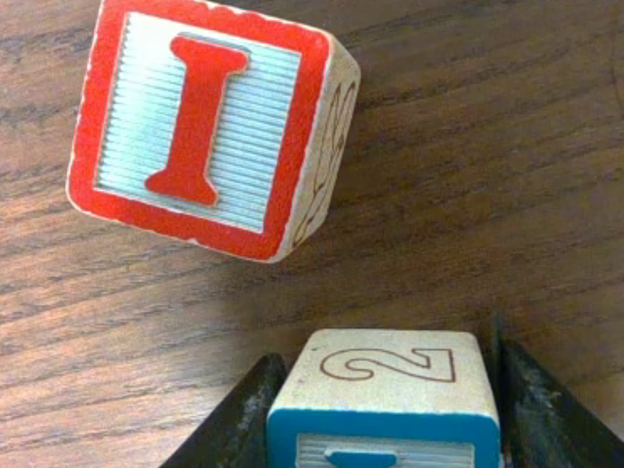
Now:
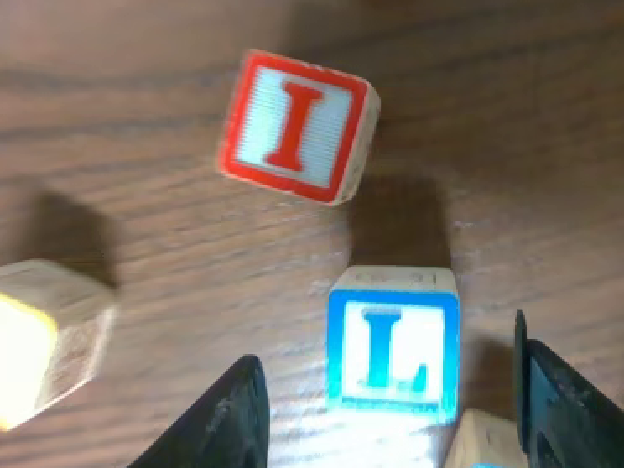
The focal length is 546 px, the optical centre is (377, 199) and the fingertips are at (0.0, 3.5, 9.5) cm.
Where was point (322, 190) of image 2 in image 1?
[254, 237]
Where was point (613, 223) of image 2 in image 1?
out of view
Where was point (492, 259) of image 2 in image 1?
[541, 317]
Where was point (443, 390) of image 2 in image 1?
out of view
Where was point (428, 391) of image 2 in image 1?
out of view
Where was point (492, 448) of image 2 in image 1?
out of view
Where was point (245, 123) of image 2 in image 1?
[109, 116]
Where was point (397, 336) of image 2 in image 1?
out of view
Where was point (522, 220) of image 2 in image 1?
[590, 254]
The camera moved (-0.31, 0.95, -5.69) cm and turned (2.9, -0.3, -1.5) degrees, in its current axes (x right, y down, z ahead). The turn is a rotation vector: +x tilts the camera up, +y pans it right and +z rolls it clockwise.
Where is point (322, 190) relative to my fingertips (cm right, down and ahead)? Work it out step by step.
In image 1: (254, 237)
Lens distortion: small
Without the rotation = (254, 237) rotated by (-2.9, 0.3, 1.5) degrees = (255, 262)
Disparity in y = 262 − 190 = 72 px
Pixels from centre = 262 − 199 = 63 px
Depth = (focal length × move down − pixels from centre × move ahead) ÷ disparity = (546 × 0.95 − 63 × (-5.69)) ÷ 72 = (518.7 − (-358.47)) ÷ 72 = 877.17 ÷ 72 = 12.2 cm
Right of the camera = (x − centre x) × depth ÷ focal length = (322 − 377) × 12.2 ÷ 546 = -1.2 cm
Down from the camera = (y − centre y) × depth ÷ focal length = (190 − 199) × 12.2 ÷ 546 = -0.2 cm
From the fingertips = (right, down, depth) − fingertips = (-1.2, -0.2, 12.2) − (0.0, 3.5, 9.5) = (-1.2, -3.7, 2.7) cm
Between the fingers? no
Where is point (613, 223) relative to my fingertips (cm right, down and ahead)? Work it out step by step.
In image 1: out of view, so can't triangulate
Depth by eye ≈ 14.8 cm
Right of the camera = (x − centre x) × depth ÷ focal length = (613 − 377) × 14.8 ÷ 546 = 6.4 cm
Down from the camera = (y − centre y) × depth ÷ focal length = (223 − 199) × 14.8 ÷ 546 = 0.7 cm
From the fingertips = (right, down, depth) − fingertips = (6.4, 0.7, 14.8) − (0.0, 3.5, 9.5) = (6.4, -2.8, 5.3) cm
Between the fingers? no
